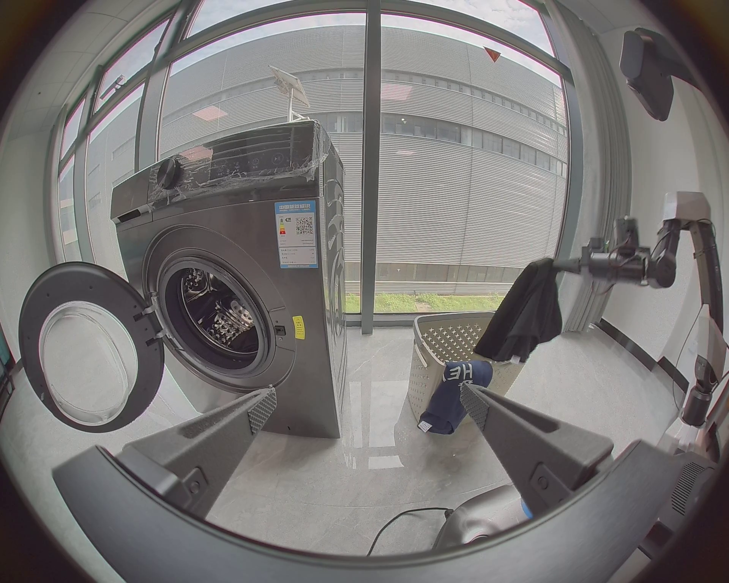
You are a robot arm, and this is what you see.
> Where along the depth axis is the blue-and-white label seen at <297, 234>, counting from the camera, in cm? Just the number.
29.7
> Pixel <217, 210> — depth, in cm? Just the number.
27.4
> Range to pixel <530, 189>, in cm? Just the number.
94.2
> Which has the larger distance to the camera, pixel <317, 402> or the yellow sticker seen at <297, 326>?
pixel <317, 402>
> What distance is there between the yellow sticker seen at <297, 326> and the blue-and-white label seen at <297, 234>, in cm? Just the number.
17.5
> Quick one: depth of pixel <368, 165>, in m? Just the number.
0.785
